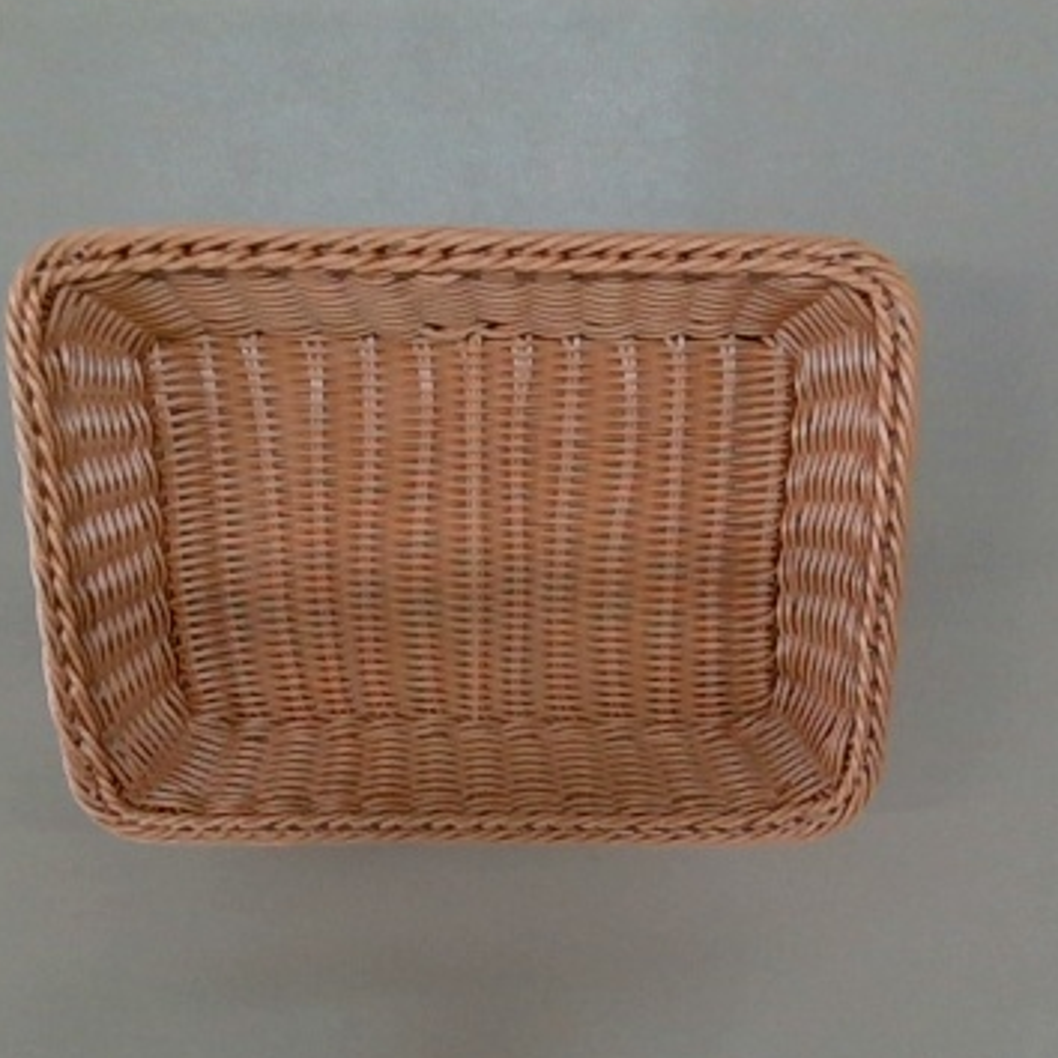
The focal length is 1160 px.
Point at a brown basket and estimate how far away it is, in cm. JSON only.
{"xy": [437, 533], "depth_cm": 51.1}
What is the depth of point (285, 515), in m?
0.51
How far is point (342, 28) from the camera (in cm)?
45.7
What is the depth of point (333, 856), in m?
0.56
